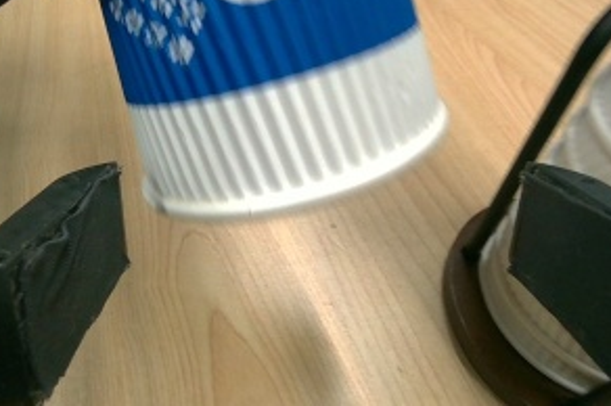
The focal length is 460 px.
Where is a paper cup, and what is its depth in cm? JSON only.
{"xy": [264, 28], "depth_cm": 7.0}
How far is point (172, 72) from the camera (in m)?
0.076
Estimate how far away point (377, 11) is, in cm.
7.5
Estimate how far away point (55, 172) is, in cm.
23.8
